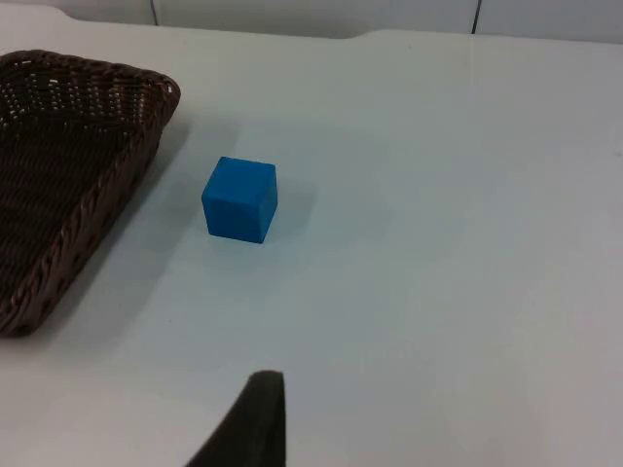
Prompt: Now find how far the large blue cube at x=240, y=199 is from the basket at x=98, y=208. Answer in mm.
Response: 108

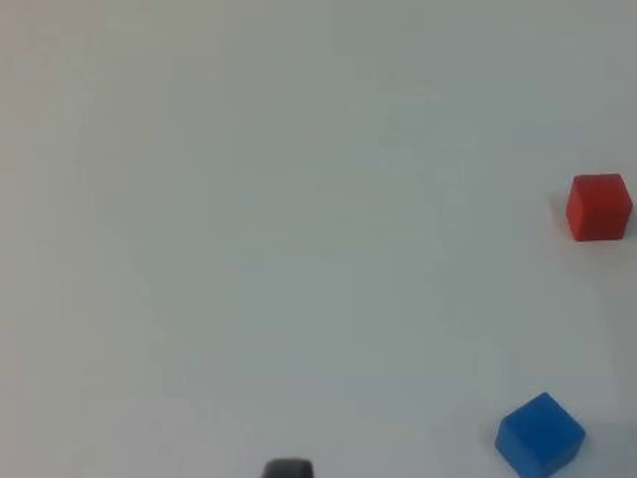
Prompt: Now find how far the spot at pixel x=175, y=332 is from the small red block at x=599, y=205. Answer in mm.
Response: 259

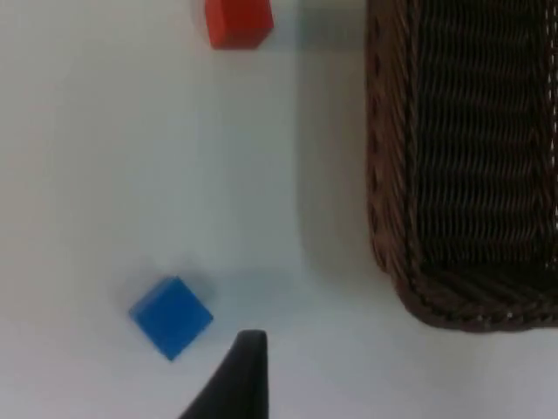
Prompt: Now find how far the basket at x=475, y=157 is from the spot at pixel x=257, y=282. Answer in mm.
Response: 176

